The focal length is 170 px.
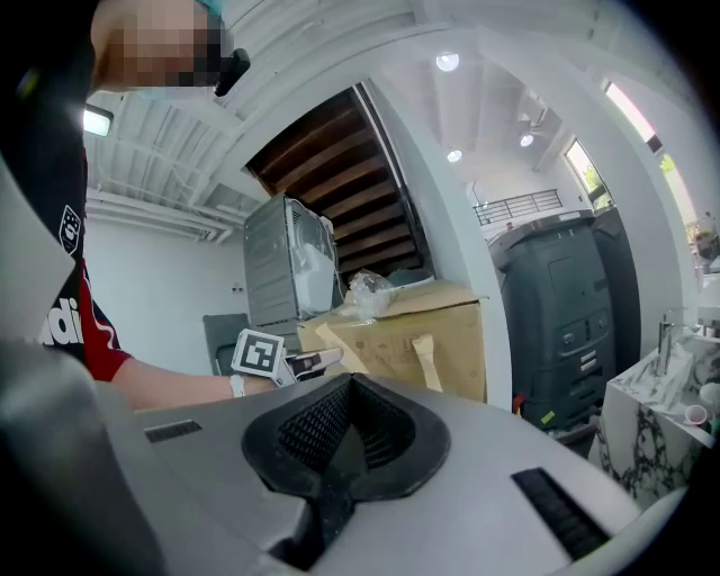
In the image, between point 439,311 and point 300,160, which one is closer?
point 439,311

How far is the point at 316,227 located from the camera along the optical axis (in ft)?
4.000

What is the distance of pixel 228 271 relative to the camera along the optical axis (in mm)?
2196

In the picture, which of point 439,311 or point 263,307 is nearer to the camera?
point 439,311

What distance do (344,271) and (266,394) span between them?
2401 millimetres

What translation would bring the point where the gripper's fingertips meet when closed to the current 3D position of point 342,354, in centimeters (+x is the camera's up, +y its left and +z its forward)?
(-8.5, 2.7, 22.4)

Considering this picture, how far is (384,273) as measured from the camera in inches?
96.50

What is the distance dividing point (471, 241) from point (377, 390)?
0.619 meters

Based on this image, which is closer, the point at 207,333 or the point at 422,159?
the point at 422,159

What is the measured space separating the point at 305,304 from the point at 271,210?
672mm

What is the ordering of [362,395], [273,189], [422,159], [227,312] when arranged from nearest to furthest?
[362,395], [422,159], [273,189], [227,312]

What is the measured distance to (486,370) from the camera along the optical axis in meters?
0.465

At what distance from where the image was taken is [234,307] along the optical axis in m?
2.155

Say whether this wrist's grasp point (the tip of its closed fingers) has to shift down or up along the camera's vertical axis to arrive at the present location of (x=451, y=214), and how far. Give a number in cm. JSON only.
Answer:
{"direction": "up", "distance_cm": 32.0}

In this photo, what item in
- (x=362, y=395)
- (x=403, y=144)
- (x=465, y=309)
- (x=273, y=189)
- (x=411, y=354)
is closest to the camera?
(x=362, y=395)

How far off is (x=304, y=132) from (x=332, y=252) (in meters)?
1.176

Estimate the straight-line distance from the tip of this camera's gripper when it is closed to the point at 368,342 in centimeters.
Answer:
31.7

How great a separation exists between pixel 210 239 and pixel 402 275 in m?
2.627

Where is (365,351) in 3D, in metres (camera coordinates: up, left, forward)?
(-0.164, -0.015, 0.416)

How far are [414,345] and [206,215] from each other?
2.655 meters

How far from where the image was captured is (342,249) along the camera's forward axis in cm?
226.3

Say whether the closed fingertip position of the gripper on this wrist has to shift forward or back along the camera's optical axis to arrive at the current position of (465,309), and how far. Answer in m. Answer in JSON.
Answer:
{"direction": "forward", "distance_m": 0.207}

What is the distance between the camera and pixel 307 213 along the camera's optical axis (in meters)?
1.149

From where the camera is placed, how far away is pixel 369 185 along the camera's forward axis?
162.8cm

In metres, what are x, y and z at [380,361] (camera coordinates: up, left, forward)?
(-0.185, -0.053, 0.400)

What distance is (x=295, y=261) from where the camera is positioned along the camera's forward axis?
0.952 m

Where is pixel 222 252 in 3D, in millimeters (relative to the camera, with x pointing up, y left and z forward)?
(525, 2081, 2149)
